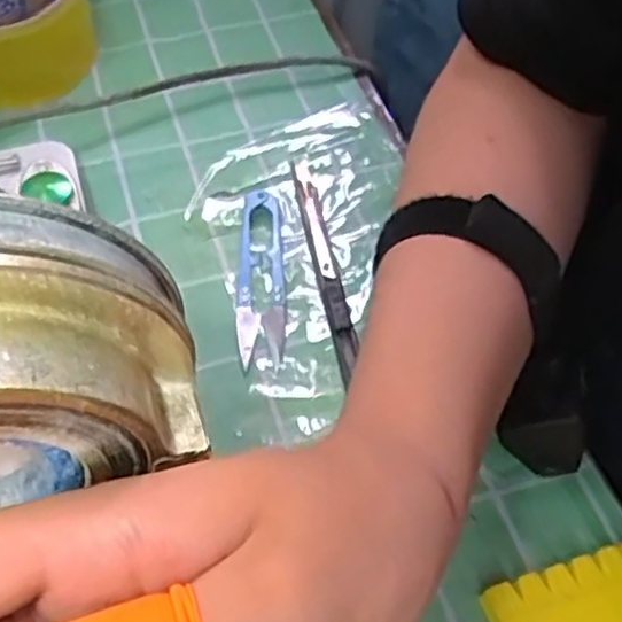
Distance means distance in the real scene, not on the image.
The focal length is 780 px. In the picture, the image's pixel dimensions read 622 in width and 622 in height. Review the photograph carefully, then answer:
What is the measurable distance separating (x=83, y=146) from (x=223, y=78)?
9.3 centimetres

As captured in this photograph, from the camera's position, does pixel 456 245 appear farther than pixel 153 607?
Yes

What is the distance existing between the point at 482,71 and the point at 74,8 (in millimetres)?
243

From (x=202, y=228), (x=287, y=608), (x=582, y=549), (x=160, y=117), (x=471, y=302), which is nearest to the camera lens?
(x=287, y=608)

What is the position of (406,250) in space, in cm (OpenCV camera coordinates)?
(3.5, -2.2, 29.4)

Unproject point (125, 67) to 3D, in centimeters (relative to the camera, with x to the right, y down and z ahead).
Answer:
(-11.8, -15.5, 48.9)

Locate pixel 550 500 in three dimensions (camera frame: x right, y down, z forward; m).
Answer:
(0.100, 0.079, 0.336)

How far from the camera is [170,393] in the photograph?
0.666ft

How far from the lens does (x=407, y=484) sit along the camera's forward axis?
19.8 cm

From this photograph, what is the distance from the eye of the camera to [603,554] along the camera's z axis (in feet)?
1.03

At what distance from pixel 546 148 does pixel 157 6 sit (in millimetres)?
310

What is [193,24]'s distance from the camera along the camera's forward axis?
0.51m

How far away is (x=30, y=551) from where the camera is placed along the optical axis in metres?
0.16

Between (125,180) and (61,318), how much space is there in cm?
27.6

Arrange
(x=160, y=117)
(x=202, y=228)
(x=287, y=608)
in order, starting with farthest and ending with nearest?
(x=160, y=117)
(x=202, y=228)
(x=287, y=608)

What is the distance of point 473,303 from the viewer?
26.7cm

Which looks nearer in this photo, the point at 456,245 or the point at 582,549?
the point at 456,245

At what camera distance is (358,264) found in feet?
1.33

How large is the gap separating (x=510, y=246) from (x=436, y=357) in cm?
6.7

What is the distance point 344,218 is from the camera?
0.42 metres

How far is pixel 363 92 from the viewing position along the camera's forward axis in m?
0.48

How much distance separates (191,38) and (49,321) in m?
0.38

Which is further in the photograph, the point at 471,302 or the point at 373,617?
the point at 471,302
